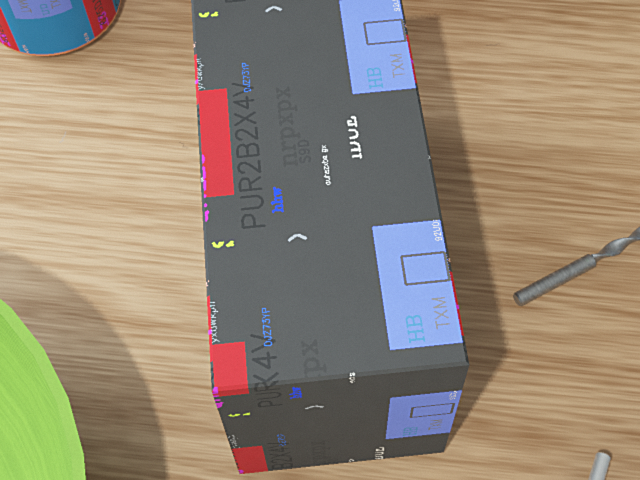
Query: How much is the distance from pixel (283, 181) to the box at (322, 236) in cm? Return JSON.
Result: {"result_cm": 2.0}
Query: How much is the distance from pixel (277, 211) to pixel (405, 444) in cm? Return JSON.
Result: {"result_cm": 8.2}
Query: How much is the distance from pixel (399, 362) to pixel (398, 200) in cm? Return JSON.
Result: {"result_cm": 4.5}
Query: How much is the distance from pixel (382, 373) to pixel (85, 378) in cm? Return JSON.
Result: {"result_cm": 12.0}
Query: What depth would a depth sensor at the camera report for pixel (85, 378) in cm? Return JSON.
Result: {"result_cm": 31.9}
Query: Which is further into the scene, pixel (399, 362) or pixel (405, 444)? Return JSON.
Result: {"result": "pixel (405, 444)"}
